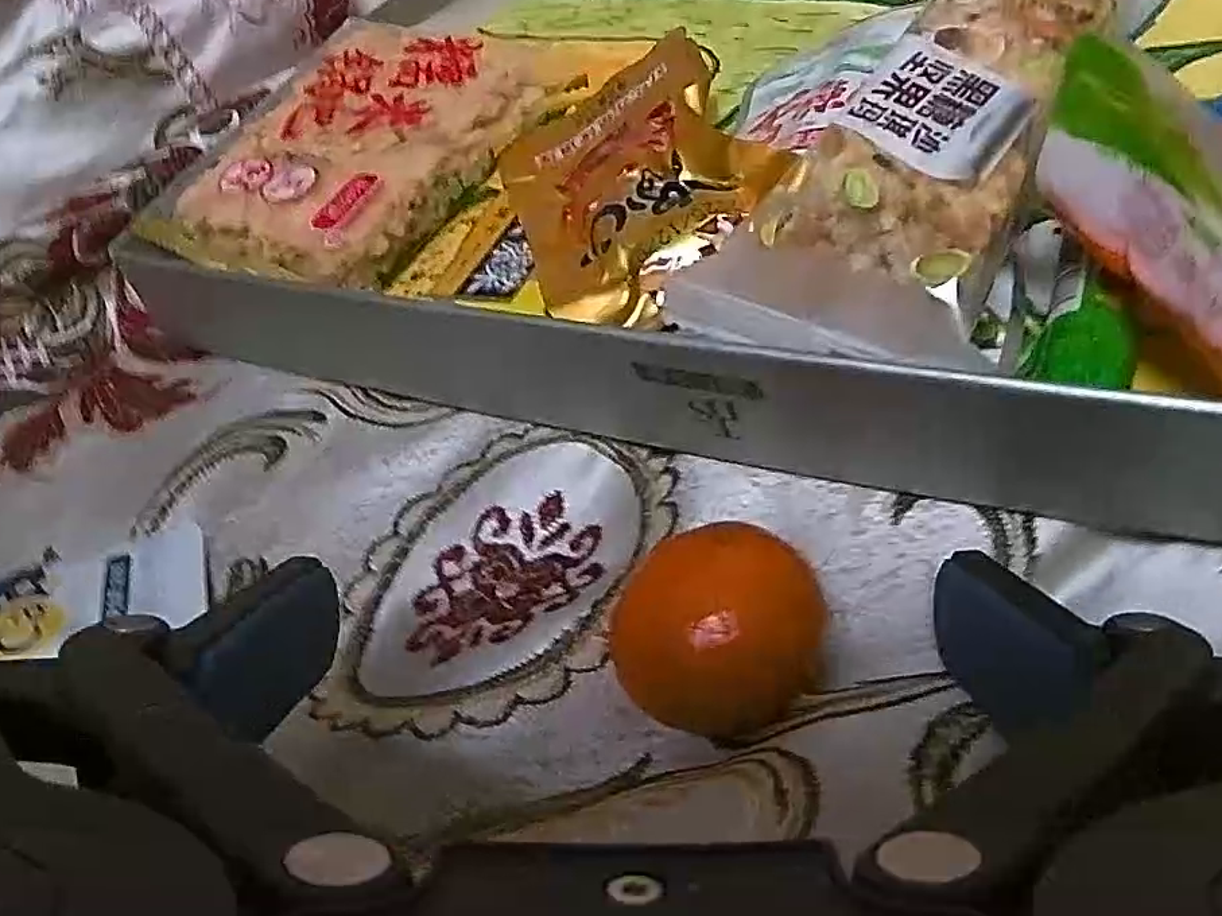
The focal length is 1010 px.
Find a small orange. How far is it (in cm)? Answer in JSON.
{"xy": [717, 629], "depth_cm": 14.1}
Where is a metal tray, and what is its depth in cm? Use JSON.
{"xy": [1144, 465], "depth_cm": 13.8}
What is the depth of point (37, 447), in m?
0.24
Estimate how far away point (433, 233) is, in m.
0.25
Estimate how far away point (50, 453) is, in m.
0.24
